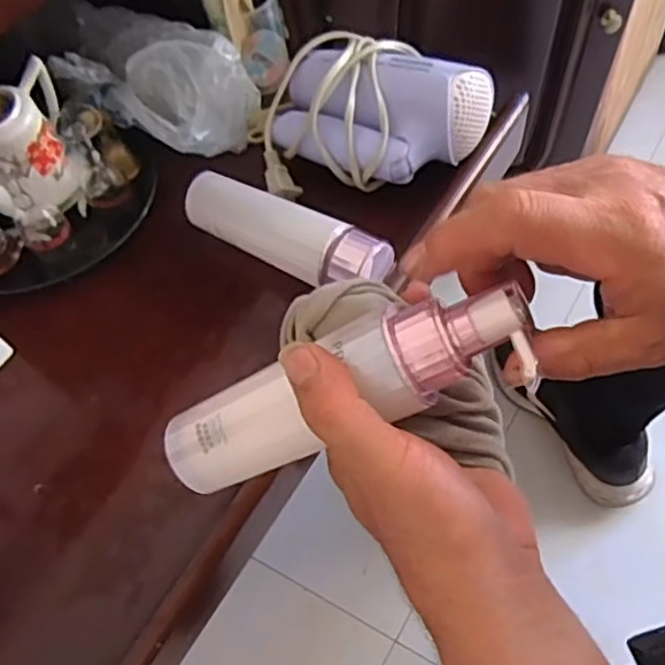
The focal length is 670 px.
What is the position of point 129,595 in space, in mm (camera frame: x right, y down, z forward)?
(-126, 164, 419)

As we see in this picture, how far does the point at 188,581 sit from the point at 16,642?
4.50 inches

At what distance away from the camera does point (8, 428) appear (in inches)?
19.55

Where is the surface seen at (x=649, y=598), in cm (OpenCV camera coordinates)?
(39.6, 33.2, 77.7)

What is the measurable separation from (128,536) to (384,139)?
0.334 meters

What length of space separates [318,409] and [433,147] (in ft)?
1.037

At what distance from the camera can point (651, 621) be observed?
76.4 centimetres

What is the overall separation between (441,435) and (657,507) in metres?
0.630

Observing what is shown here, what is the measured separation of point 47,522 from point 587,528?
0.651 meters

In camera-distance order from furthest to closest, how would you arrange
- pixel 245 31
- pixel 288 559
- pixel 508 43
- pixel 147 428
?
pixel 508 43 → pixel 288 559 → pixel 245 31 → pixel 147 428

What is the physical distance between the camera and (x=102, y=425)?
1.597 feet

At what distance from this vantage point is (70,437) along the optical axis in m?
0.485

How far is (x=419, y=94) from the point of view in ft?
1.682

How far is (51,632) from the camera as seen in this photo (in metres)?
0.417

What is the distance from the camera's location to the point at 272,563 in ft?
2.805

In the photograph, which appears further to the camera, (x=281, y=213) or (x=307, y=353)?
(x=281, y=213)

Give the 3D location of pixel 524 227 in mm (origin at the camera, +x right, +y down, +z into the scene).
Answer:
(70, -37, 242)

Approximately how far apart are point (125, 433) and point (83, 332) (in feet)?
0.292

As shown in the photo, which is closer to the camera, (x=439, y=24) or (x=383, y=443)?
(x=383, y=443)

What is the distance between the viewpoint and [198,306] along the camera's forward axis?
52.3cm

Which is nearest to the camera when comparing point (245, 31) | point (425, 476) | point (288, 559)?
point (425, 476)

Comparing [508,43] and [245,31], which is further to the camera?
[508,43]

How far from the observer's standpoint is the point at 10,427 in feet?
1.631
